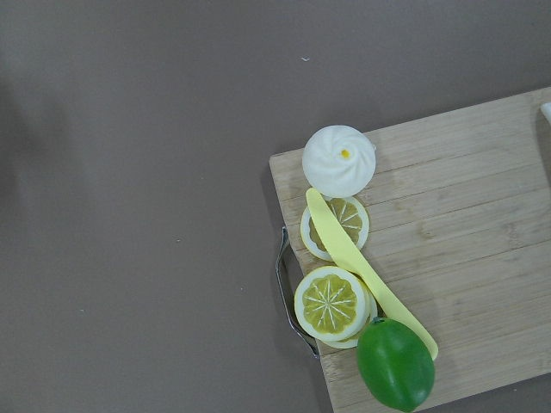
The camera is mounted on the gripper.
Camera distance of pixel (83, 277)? Somewhere near 351 millimeters.
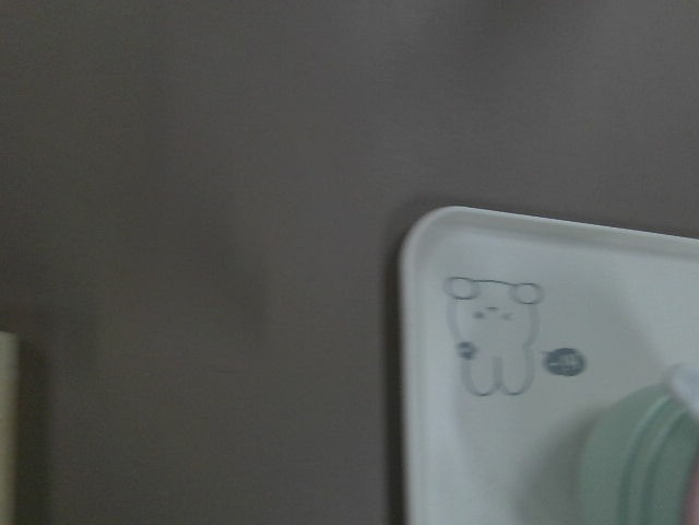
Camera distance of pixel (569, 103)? Somewhere near 317 millimeters.
